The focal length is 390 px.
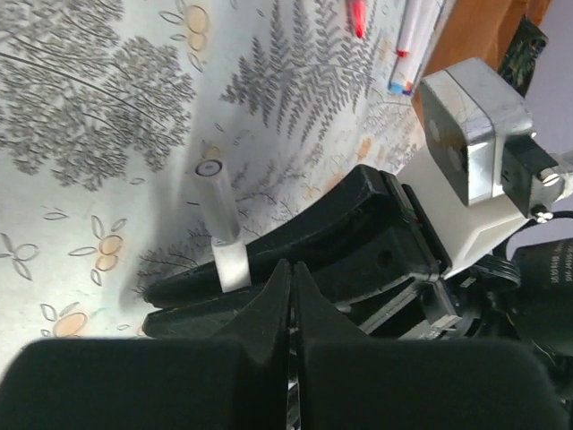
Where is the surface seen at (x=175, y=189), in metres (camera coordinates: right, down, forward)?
(-0.050, -0.011, 0.176)

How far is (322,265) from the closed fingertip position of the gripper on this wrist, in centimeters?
3.3

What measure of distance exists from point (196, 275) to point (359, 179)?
0.09 m

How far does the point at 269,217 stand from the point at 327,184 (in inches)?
2.77

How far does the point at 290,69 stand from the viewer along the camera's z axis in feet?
0.69

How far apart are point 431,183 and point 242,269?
0.09 metres

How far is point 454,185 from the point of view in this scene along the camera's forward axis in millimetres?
154

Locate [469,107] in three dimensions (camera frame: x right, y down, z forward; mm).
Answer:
(63, -37, 129)

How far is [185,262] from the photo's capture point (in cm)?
20.2

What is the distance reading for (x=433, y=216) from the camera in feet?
0.54

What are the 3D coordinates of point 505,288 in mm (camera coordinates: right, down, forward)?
(110, 37, 188)

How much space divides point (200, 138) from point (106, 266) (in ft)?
0.22

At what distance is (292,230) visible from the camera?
0.591 feet

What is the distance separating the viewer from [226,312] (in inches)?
6.49

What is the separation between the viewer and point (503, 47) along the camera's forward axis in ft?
1.40

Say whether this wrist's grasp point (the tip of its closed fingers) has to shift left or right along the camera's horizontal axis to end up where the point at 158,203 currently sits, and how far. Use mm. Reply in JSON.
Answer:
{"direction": "left", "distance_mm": 59}

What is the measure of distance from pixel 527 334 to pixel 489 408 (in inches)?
7.34

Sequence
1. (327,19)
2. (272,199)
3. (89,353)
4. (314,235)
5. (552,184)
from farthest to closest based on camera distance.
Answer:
(272,199) → (327,19) → (314,235) → (552,184) → (89,353)

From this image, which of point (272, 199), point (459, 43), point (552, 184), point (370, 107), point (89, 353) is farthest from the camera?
point (459, 43)

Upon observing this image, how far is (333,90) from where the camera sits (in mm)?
254

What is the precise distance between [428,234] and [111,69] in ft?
0.44

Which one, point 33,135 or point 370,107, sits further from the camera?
point 370,107

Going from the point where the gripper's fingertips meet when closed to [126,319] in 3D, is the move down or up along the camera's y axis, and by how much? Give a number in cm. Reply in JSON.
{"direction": "down", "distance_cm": 2.9}

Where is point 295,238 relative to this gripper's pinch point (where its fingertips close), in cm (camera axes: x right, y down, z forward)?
(0.1, -1.0, 2.7)

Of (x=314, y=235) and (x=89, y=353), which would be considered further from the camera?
(x=314, y=235)

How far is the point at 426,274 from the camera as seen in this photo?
14.0 cm

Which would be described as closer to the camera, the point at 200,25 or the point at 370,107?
the point at 200,25
